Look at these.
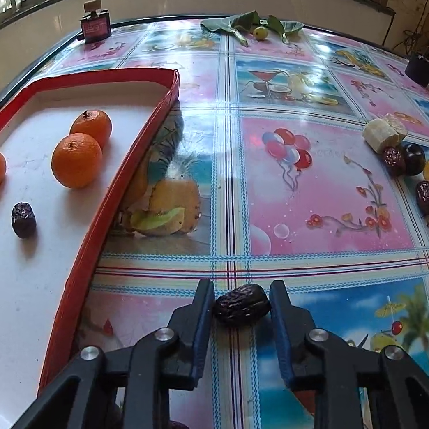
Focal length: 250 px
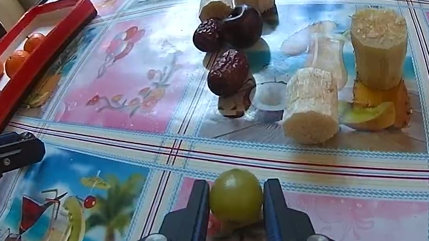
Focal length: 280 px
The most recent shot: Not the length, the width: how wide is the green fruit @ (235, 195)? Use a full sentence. A grasp on the green fruit @ (235, 195) requires a jaw opening of about 21 millimeters.
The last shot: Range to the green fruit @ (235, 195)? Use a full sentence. The z-distance from the camera to the green fruit @ (235, 195) is 106 millimeters.
